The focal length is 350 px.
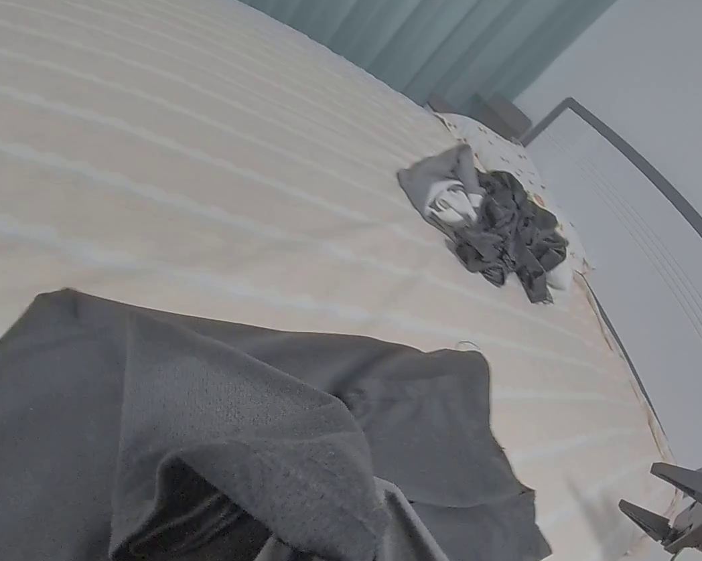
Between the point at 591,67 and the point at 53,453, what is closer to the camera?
the point at 53,453

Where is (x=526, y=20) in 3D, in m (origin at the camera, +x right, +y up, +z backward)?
(0.796, 1.200, -1.284)

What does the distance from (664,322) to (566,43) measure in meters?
1.400

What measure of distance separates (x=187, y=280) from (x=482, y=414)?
0.284 meters

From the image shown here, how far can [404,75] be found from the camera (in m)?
1.482

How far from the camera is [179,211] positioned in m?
0.261

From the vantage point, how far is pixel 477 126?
4.030 ft

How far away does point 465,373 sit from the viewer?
32.5 cm

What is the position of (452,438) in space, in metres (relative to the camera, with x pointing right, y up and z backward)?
(0.085, -0.130, -0.265)

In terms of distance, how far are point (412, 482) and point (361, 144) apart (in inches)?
21.33

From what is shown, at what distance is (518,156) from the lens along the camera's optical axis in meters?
1.272

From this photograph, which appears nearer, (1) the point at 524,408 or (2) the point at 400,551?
(2) the point at 400,551

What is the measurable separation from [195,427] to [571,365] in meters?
0.662

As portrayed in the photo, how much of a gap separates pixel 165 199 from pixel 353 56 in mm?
1440

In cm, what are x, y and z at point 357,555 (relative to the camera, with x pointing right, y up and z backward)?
(0.1, -5.5, -5.7)

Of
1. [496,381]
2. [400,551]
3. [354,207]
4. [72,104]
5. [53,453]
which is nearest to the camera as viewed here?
[400,551]

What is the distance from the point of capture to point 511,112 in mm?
1525

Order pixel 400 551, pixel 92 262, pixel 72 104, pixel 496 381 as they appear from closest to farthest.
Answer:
1. pixel 400 551
2. pixel 92 262
3. pixel 72 104
4. pixel 496 381

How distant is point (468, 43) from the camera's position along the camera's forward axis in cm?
137.9

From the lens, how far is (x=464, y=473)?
0.806ft

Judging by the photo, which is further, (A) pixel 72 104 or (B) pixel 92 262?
(A) pixel 72 104

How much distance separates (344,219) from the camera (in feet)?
1.309

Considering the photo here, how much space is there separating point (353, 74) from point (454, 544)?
3.661 ft
